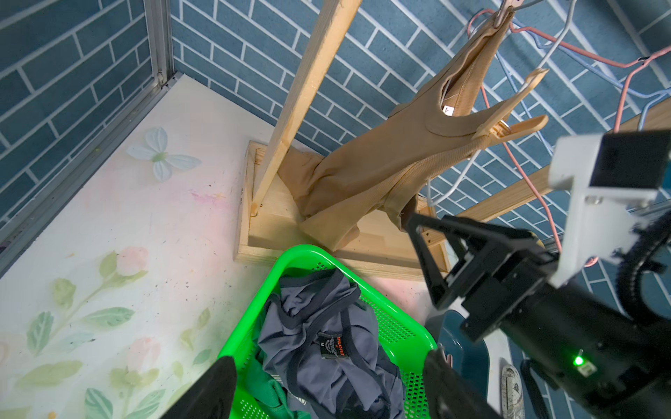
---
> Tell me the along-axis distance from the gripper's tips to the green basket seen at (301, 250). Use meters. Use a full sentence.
The forward distance from the fingertips along the tool axis to the green basket seen at (301, 250) is 0.277 m.
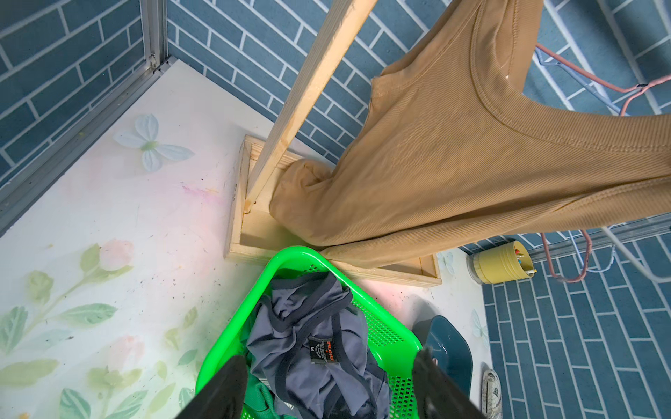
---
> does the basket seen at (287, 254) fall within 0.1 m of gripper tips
no
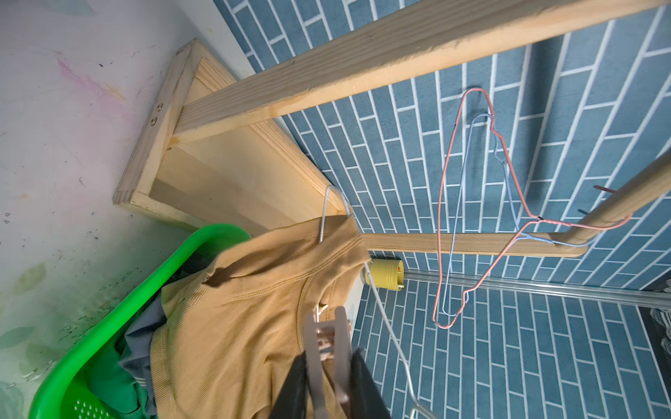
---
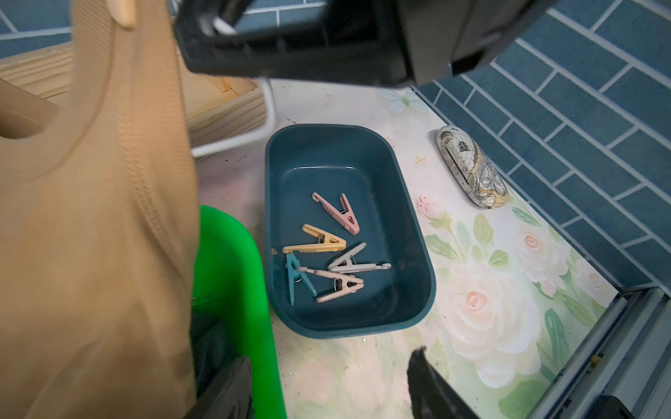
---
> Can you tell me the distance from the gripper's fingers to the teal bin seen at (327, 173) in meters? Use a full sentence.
Distance from the claw tips to the teal bin seen at (327, 173) is estimated at 0.281 m.
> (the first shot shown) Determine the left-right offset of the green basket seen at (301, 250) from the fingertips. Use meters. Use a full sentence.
Laterally, the green basket seen at (301, 250) lies away from the gripper tips by 0.045 m to the left.
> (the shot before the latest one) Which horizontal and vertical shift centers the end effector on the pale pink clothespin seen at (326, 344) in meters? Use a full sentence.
The sideways and vertical offset from the gripper's axis to the pale pink clothespin seen at (326, 344) is 0.001 m to the left and 0.011 m up.
